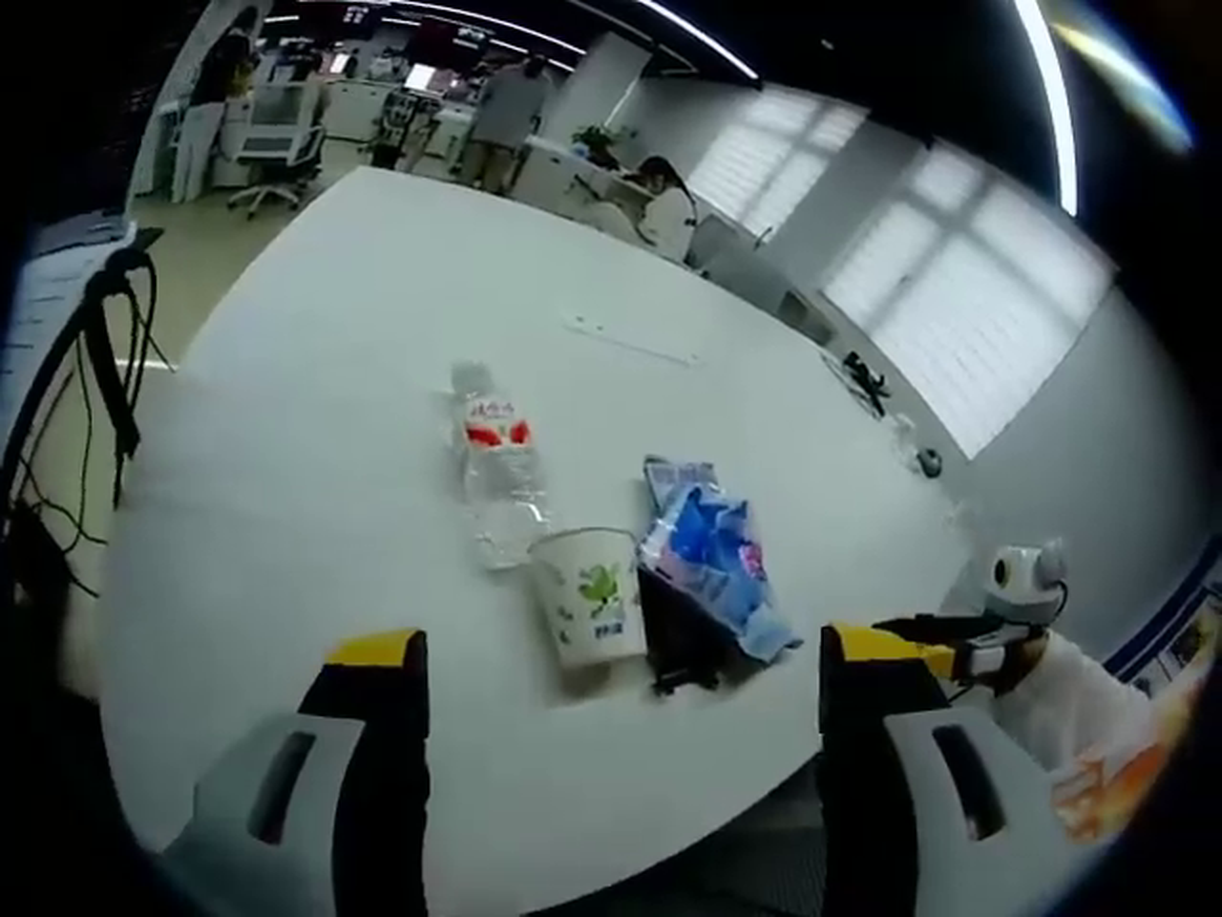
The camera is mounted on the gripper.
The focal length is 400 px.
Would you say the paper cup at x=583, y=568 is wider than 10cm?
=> no
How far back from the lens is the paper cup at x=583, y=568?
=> 23.3cm
